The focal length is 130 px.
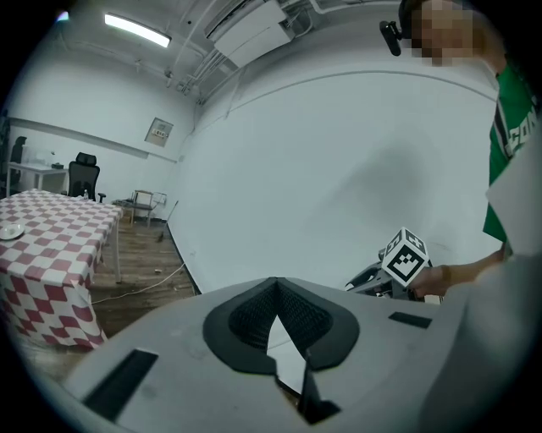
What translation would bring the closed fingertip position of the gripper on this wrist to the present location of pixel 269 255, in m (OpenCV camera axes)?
(-0.030, 0.165, 0.579)

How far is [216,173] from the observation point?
1.209 metres

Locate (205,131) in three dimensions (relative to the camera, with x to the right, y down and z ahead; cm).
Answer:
(-115.5, -144.2, 178.3)

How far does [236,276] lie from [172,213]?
2.211 meters

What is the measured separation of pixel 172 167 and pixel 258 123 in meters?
2.610

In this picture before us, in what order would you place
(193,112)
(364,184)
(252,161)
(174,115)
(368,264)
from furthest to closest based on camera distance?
(193,112) > (174,115) > (252,161) > (364,184) > (368,264)

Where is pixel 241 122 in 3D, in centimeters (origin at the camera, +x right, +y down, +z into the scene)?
(-32.4, -96.0, 110.9)

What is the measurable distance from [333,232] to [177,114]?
11.928ft

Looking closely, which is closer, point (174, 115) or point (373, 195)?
point (373, 195)

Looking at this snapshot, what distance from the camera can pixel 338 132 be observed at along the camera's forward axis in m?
0.545

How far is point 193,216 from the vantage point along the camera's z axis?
141.3cm

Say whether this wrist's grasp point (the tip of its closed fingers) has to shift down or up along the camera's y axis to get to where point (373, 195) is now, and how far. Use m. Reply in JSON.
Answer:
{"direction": "up", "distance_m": 0.137}

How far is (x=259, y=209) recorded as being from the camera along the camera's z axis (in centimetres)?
78.8

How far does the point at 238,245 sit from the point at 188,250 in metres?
1.001

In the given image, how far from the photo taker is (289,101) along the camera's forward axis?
774 mm

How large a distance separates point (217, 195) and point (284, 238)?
80.9 cm

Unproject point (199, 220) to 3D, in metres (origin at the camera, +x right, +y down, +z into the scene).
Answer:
(-0.816, 0.042, 1.293)

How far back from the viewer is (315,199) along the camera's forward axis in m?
0.584

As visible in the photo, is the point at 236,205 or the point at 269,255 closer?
the point at 269,255

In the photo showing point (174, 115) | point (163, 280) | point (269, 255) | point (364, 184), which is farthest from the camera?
point (174, 115)

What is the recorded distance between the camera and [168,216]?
224.9 cm

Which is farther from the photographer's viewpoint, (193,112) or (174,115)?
(193,112)

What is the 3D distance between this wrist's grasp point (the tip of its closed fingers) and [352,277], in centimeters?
48.5

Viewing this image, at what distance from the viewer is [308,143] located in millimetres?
643

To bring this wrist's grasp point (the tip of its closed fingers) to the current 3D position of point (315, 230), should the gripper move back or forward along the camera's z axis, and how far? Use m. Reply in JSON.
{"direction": "forward", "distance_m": 0.453}

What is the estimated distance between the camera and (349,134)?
0.512m

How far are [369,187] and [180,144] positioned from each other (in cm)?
346.3
